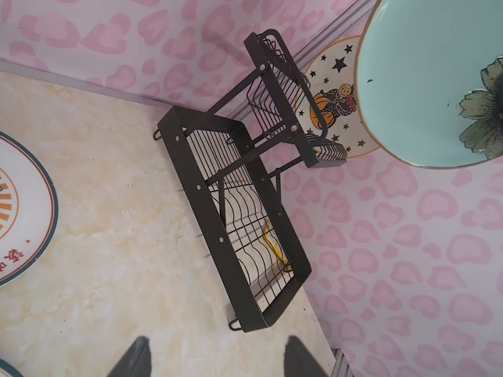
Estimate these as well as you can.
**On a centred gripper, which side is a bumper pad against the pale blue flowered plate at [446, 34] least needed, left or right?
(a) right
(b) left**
b

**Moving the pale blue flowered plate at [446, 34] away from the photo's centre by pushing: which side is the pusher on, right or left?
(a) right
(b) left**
b

